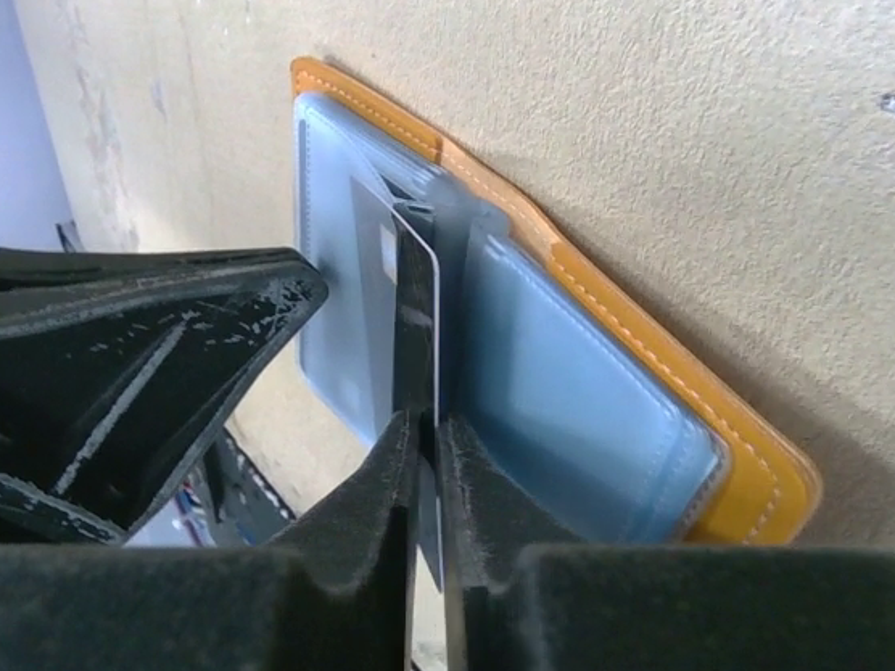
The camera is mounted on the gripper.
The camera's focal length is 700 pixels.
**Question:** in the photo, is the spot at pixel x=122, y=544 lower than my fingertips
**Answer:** yes

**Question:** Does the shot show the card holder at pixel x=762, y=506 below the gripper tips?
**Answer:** yes

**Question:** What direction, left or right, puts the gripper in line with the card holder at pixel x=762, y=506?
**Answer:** right

